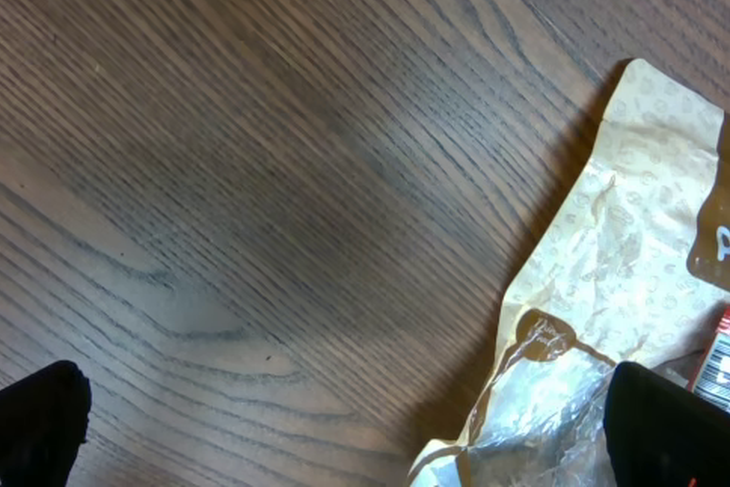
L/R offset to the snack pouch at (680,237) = Right: 120 mm.
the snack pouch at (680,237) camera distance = 168 mm.
